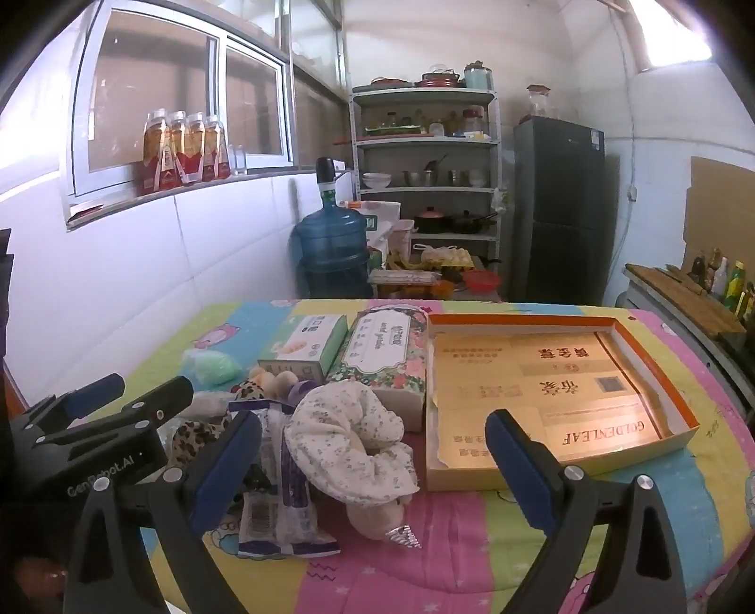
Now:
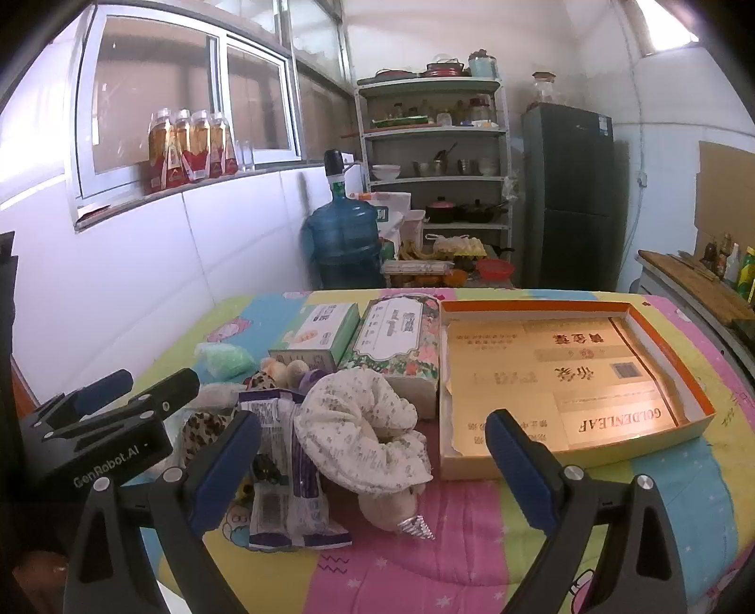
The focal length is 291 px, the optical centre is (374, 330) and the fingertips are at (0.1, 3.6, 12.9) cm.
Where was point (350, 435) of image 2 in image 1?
[340, 447]
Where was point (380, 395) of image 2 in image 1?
[368, 407]
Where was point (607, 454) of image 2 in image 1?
[590, 465]
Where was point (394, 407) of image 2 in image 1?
[382, 420]
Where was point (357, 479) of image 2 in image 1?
[347, 490]
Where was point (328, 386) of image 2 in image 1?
[318, 398]
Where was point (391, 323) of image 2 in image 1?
[379, 336]
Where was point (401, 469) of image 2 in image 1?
[389, 480]
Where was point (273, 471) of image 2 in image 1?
[263, 481]
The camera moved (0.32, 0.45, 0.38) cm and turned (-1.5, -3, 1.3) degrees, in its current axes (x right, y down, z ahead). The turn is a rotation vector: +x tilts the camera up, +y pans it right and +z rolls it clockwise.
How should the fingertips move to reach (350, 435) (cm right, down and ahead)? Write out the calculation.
Match in image 1: (340, 447)
Lens distortion: small
With the camera's turn undone = (340, 447) rotated by (1.5, 3, -1.3) degrees = (358, 438)
Shift in x = 358 − 350 = 8 px, too small to triangulate
Depth by eye ≈ 15.0 cm
Right of the camera ≈ -1.3 cm
Down from the camera ≈ 5.7 cm
Offset = (right, down, depth) − fingertips = (-1.3, 5.7, 15.0) − (0.1, 3.6, 12.9) = (-1.4, 2.1, 2.1) cm
Between the fingers? no
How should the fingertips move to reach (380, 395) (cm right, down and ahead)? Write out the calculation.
Match in image 1: (368, 407)
Lens distortion: small
With the camera's turn undone = (368, 407) rotated by (1.5, 3, -1.3) degrees = (385, 399)
Shift in x = 385 − 380 = 5 px, too small to triangulate
Depth by eye ≈ 19.2 cm
Right of the camera = (x − centre x) × depth ÷ focal length = (380 − 374) × 19.2 ÷ 291 = 0.4 cm
Down from the camera = (y − centre y) × depth ÷ focal length = (395 − 330) × 19.2 ÷ 291 = 4.3 cm
Offset = (right, down, depth) − fingertips = (0.4, 4.3, 19.2) − (0.1, 3.6, 12.9) = (0.3, 0.7, 6.3) cm
Between the fingers? no
